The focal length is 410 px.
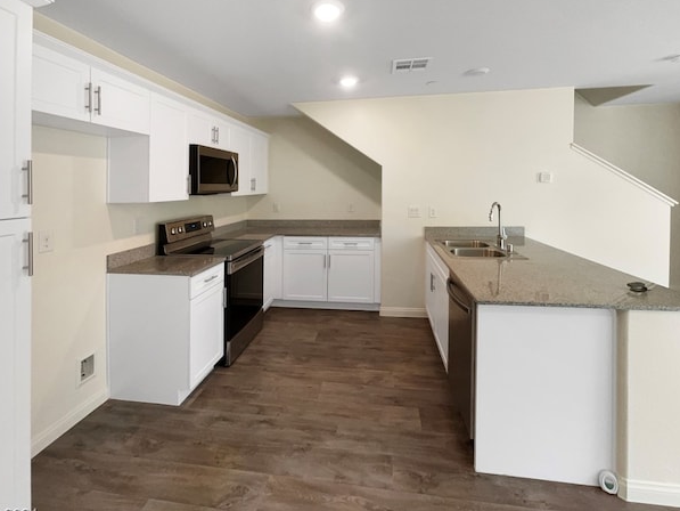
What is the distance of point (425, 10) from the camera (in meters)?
2.27

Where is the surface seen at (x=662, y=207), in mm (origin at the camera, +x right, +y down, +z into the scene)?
(3103, -466, 4041)

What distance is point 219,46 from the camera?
2708 millimetres

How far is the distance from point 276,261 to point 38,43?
3.20 meters

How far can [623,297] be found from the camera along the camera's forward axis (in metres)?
1.91

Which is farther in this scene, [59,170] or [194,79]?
[194,79]

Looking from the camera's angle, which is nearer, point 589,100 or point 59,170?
point 59,170

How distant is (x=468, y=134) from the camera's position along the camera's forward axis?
4252 mm

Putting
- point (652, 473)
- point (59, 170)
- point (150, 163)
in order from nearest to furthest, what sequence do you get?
point (652, 473), point (59, 170), point (150, 163)

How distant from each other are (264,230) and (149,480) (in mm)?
3517

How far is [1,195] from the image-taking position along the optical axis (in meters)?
1.24

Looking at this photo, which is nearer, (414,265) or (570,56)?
(570,56)

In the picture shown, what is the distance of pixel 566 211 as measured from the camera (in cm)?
417

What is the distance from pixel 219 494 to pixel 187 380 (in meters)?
0.92

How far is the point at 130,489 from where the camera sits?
73.4 inches

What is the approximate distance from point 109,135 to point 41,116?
0.65m

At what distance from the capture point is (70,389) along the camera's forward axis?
2364mm

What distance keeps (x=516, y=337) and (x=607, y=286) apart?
582mm

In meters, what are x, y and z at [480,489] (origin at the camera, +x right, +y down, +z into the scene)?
(0.64, 1.08, 1.91)

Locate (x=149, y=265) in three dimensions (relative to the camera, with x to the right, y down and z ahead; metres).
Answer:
(-1.33, 0.07, 2.83)

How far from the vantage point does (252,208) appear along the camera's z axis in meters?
5.49

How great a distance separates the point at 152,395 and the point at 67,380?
0.50 meters

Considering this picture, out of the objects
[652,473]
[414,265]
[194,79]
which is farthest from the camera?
[414,265]
